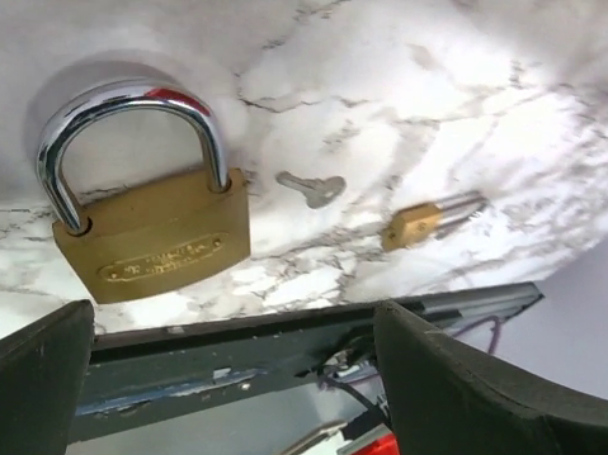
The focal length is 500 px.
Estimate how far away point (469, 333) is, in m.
0.662
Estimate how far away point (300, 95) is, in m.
0.168
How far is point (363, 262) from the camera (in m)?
0.321
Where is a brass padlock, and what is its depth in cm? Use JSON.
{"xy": [164, 235], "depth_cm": 17.2}
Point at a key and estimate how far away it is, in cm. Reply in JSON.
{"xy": [319, 193], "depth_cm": 22.6}
